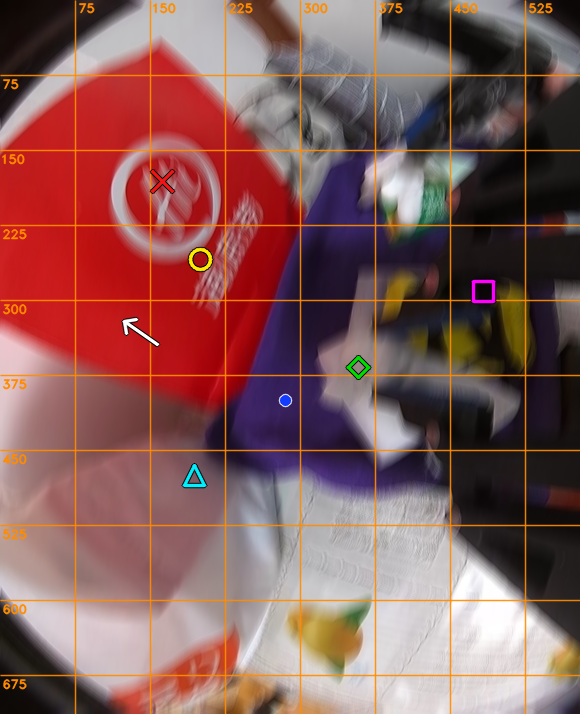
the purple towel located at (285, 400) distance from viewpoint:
0.20 m
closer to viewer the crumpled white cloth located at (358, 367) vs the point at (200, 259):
the crumpled white cloth located at (358, 367)
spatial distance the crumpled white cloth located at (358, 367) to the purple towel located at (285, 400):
0.09 m
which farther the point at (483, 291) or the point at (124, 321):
the point at (124, 321)
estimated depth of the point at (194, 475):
0.15 m
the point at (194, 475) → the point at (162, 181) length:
0.19 m
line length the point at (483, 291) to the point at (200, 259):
0.17 m
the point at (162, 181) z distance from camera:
0.12 m
